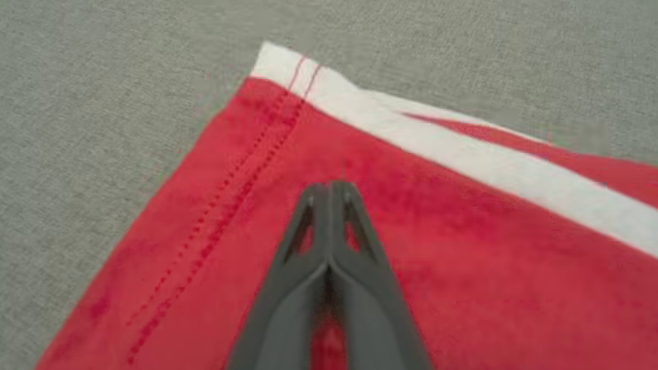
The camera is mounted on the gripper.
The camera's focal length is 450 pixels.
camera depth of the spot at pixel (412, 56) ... 8.2 inches
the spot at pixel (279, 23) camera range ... 8.9 inches
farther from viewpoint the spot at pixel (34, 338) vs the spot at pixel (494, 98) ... the spot at pixel (494, 98)
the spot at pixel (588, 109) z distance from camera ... 7.5 inches
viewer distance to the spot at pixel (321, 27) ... 8.8 inches
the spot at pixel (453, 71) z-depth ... 8.0 inches
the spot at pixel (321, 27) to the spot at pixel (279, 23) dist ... 0.9 inches
